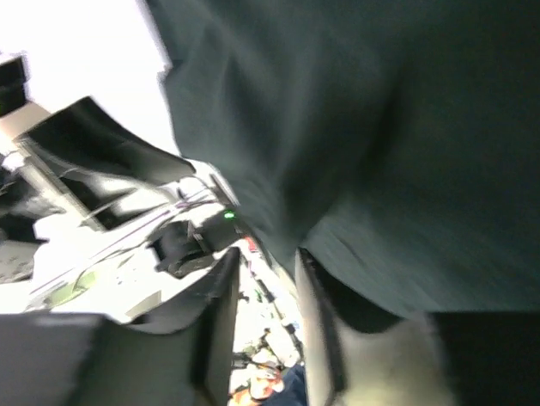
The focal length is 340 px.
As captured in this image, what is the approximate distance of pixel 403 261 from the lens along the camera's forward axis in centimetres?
14.0

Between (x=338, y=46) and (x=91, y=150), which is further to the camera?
(x=91, y=150)

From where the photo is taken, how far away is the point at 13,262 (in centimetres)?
35.2

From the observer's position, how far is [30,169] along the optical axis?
10.94 inches

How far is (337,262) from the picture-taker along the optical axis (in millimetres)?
225

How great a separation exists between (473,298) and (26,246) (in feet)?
1.309

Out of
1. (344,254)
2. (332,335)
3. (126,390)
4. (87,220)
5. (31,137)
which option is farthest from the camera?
(87,220)

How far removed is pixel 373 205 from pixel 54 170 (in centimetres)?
24.6

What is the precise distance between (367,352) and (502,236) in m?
0.060

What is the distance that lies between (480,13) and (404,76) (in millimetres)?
24

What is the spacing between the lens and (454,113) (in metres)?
0.077

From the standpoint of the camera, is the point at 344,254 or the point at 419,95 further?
the point at 344,254

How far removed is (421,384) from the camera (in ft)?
0.114

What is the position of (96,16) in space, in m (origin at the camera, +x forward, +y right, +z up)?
(0.542, -0.280, 0.300)

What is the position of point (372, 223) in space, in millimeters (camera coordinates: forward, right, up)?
(147, 45, -9)

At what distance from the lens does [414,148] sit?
9.6cm

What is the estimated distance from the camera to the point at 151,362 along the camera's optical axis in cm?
4.8

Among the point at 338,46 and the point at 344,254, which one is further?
the point at 344,254

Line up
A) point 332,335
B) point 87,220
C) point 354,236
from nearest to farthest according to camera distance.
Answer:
point 332,335, point 354,236, point 87,220

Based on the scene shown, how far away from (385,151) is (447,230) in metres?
0.032

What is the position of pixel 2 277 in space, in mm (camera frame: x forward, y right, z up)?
(357, -286, -79)

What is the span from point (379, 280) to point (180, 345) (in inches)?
5.66

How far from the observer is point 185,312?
7.6cm
